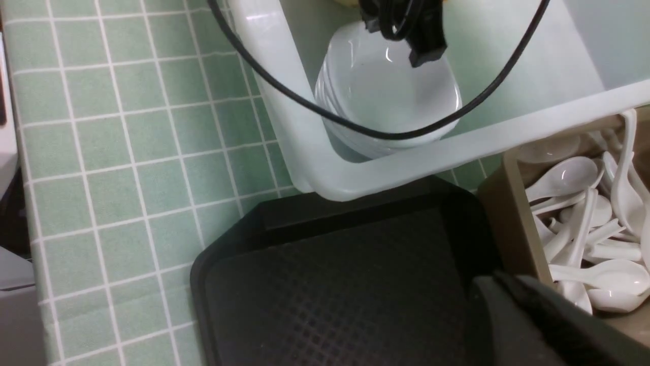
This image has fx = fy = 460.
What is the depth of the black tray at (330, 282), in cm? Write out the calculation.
Actual span ≈ 30.0 cm
Edges: (191, 271), (492, 271)
Apparent span = 492 - 191 = 301 px
Distance from the camera = focal length × actual span / apparent span = 460 × 30.0 / 301 = 45.8 cm
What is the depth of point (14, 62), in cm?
39.3
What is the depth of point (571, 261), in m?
0.484
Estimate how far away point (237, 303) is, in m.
0.396
